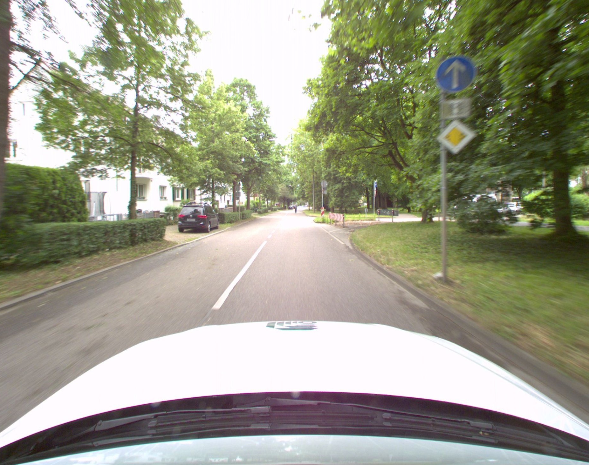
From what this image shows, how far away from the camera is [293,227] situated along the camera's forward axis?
21917 mm

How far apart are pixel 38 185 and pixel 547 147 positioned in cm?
1095

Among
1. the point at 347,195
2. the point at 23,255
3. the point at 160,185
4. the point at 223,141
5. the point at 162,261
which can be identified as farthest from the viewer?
the point at 347,195

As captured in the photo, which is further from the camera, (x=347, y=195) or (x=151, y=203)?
(x=347, y=195)

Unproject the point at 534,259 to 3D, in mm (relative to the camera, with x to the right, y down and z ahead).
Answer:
(5124, 538, 6794)

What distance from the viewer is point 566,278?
16.6 feet

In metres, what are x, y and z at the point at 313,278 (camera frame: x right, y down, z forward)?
(0.39, 0.93, 6.56)

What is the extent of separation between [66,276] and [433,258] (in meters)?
7.88

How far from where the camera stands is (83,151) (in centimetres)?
977

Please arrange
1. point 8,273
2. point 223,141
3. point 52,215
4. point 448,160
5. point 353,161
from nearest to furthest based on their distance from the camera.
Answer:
point 8,273
point 448,160
point 52,215
point 223,141
point 353,161

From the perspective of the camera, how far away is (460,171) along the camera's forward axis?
7361 millimetres

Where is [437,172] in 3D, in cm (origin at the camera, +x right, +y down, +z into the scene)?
(338, -142, 730)

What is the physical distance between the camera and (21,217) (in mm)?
6453

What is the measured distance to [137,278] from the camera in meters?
6.77

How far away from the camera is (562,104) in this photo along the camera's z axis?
6.88 m

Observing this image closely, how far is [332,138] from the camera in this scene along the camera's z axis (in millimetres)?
23047

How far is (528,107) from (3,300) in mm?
10243

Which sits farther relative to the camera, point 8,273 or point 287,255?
point 287,255

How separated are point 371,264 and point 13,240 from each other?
8.13 metres

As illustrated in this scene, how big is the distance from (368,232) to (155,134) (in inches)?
389

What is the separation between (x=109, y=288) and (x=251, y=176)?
3131cm

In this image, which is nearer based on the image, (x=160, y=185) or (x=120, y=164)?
(x=120, y=164)

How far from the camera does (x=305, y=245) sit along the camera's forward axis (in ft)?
38.9
